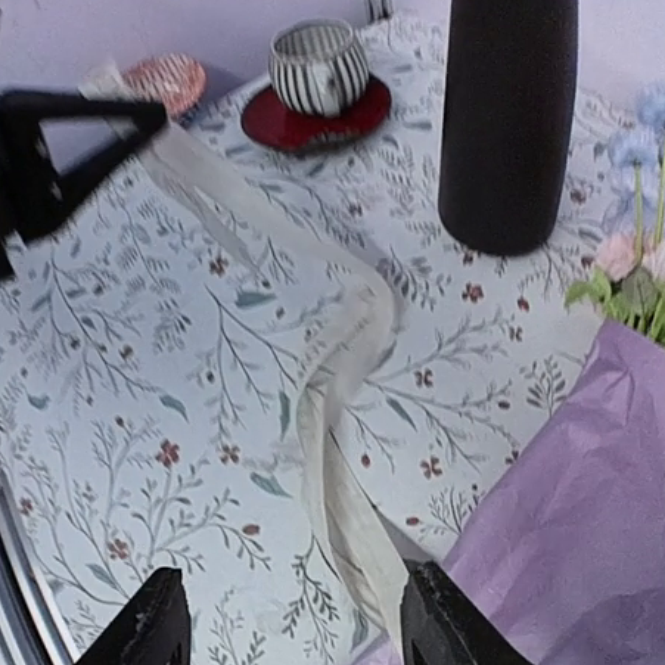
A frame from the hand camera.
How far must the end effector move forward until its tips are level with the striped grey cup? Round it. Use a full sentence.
The along-axis distance from the fingertips to the striped grey cup works out to 0.41 m.
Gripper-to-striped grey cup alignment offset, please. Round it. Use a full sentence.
To line the gripper up with the striped grey cup, it should move 0.03 m to the right and 0.12 m up.
